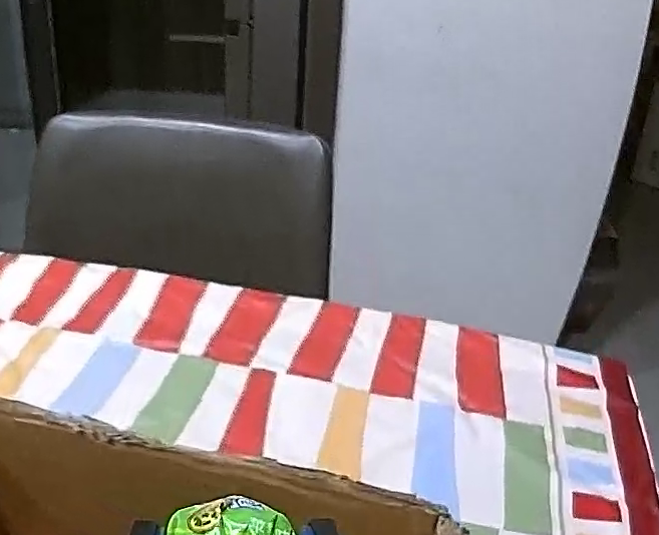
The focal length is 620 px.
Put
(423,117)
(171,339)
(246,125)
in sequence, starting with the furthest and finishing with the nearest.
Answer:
1. (423,117)
2. (246,125)
3. (171,339)

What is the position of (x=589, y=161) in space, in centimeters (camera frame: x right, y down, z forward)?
(54.8, -23.6, 121.3)

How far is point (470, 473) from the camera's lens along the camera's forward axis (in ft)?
1.387

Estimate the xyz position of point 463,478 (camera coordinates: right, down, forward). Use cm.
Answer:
(10.0, 14.7, 42.0)

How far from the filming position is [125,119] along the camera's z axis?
69.5cm

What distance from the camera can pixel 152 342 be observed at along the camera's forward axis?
51.0cm

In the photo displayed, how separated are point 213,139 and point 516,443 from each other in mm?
450

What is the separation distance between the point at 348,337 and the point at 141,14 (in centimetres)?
315.5

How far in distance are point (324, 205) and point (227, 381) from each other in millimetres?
262

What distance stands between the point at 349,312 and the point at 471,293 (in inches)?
35.89

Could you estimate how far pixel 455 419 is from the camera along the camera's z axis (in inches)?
18.53

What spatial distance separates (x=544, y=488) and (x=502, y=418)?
74 mm

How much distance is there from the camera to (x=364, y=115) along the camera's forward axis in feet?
4.139

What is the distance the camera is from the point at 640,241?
2532 mm

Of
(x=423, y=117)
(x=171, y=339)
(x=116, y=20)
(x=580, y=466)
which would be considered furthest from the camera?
(x=116, y=20)

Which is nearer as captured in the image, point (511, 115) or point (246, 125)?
point (246, 125)

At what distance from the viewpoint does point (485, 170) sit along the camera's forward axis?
127.4 centimetres

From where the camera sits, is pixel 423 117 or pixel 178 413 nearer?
pixel 178 413

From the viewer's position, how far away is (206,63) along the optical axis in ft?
10.635

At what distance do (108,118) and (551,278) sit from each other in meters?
1.039

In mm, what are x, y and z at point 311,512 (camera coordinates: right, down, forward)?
(-6, 96, 230)

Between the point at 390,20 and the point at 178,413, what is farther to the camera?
the point at 390,20

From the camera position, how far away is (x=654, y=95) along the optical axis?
2858 mm
